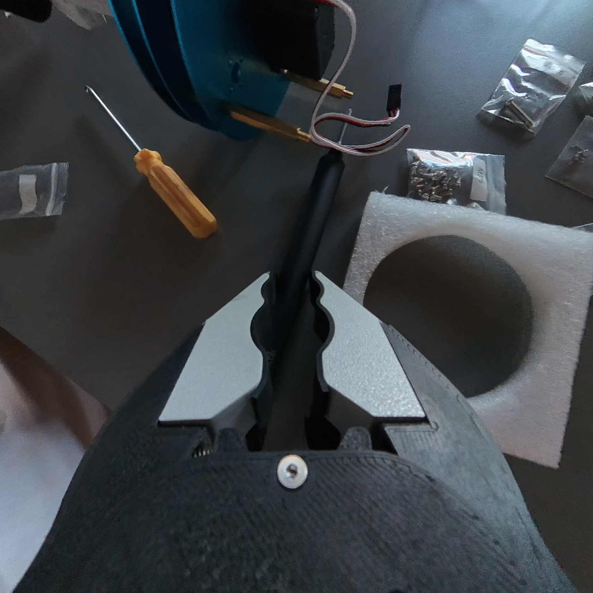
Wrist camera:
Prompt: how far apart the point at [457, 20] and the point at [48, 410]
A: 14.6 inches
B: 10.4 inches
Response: A: 14.6 inches

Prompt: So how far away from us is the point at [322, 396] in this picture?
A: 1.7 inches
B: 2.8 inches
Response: B: 2.8 inches

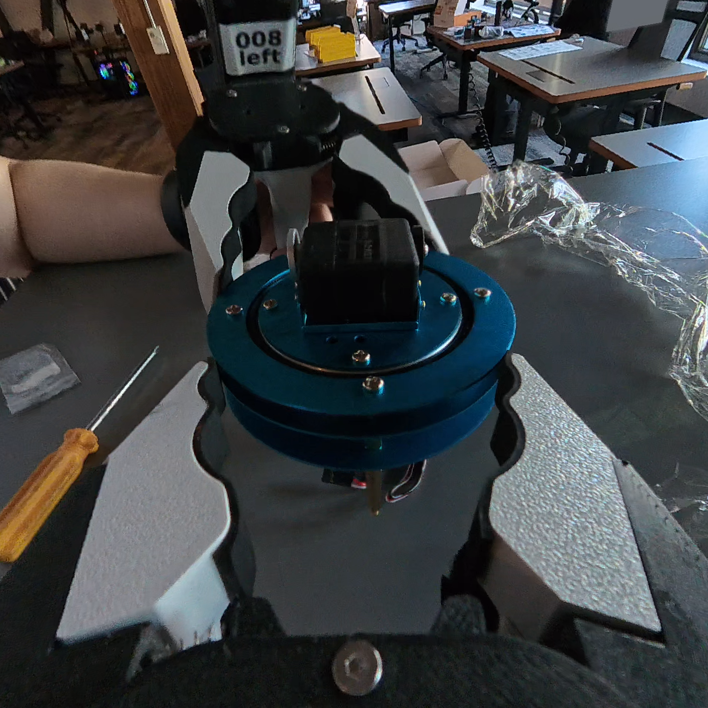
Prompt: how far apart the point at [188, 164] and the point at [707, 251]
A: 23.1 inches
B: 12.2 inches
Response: B: 12.2 inches

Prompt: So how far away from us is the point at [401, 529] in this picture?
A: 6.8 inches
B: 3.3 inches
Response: A: 6.8 inches

